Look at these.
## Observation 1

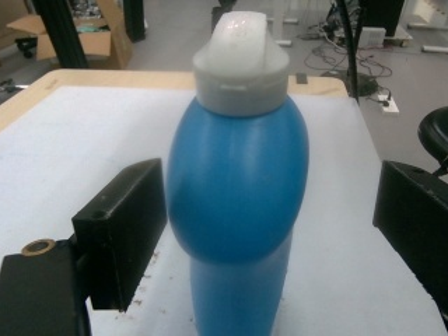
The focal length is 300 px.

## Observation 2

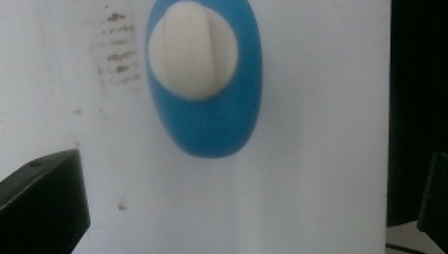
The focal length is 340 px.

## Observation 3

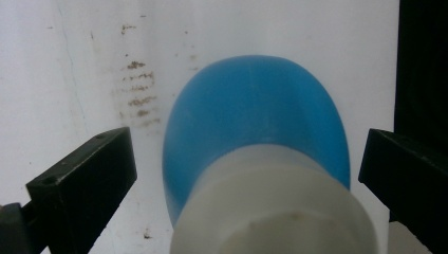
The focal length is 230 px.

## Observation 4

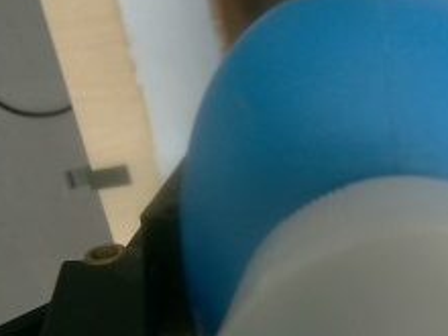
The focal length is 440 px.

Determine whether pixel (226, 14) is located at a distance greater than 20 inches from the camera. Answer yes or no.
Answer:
No
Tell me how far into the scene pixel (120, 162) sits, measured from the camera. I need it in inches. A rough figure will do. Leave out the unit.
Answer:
19
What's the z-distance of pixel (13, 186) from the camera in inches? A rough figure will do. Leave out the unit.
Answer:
52
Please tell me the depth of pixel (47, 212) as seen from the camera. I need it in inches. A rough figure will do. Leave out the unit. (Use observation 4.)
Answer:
52
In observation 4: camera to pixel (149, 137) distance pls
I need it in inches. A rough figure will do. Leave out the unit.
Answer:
19
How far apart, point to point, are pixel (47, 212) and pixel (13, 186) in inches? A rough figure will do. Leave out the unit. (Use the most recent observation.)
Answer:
4
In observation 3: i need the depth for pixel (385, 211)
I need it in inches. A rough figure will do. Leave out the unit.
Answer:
9
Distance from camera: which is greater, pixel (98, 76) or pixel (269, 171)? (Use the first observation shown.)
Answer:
pixel (98, 76)
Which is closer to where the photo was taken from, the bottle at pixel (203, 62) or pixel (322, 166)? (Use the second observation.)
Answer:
bottle at pixel (203, 62)
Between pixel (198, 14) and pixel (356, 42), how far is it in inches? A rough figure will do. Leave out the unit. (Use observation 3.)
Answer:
6
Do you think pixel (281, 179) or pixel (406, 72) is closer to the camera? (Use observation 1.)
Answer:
pixel (281, 179)
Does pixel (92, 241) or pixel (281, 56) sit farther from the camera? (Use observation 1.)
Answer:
pixel (281, 56)
